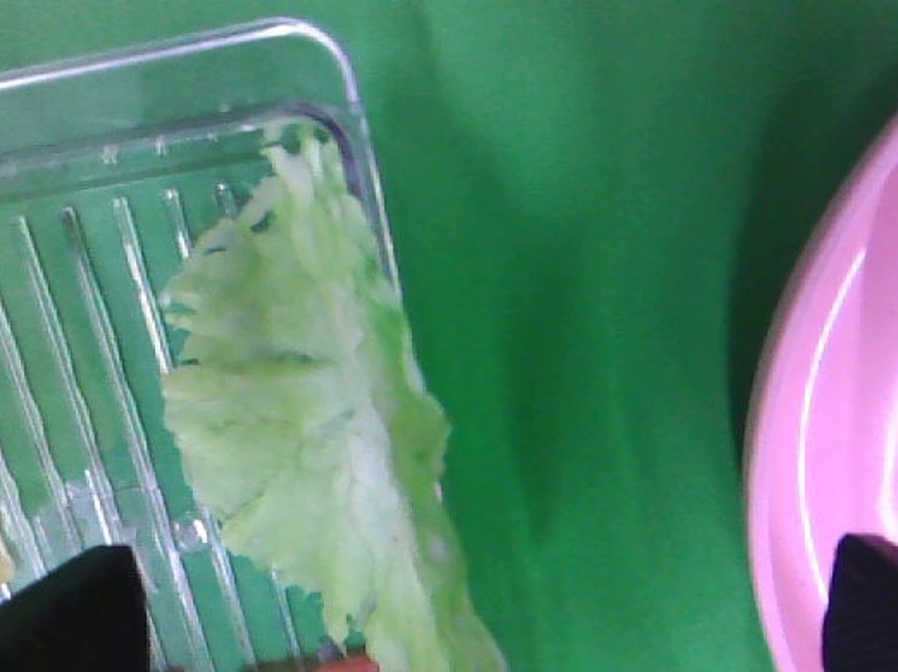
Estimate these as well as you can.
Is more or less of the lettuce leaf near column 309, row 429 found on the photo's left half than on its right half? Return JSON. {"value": "more"}
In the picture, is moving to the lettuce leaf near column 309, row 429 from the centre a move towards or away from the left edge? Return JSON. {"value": "towards"}
